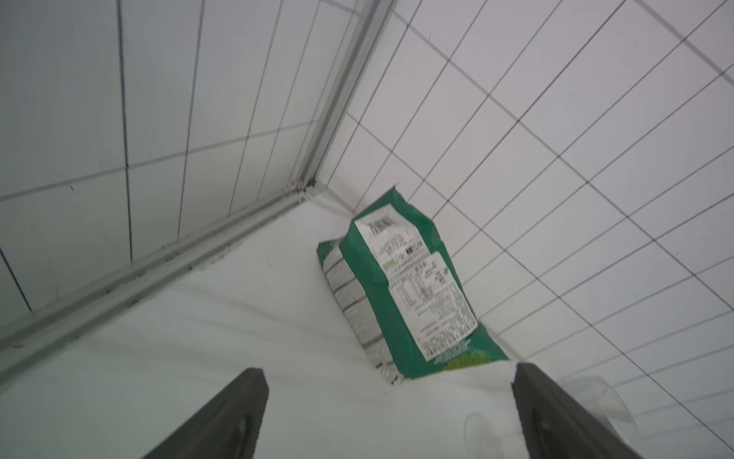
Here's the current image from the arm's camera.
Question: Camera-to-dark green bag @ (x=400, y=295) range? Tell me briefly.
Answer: The dark green bag @ (x=400, y=295) sits 12.1 inches from the camera.

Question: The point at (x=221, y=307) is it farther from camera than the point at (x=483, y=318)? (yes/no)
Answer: no

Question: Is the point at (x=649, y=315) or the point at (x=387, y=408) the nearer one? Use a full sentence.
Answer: Checking the point at (x=649, y=315) against the point at (x=387, y=408), the one with less depth is the point at (x=387, y=408).

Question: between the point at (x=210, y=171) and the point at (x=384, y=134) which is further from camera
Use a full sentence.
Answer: Between the point at (x=384, y=134) and the point at (x=210, y=171), the one that lies farther from the camera is the point at (x=384, y=134).

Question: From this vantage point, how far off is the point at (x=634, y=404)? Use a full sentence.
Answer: The point at (x=634, y=404) lies at roughly 19.3 inches from the camera.

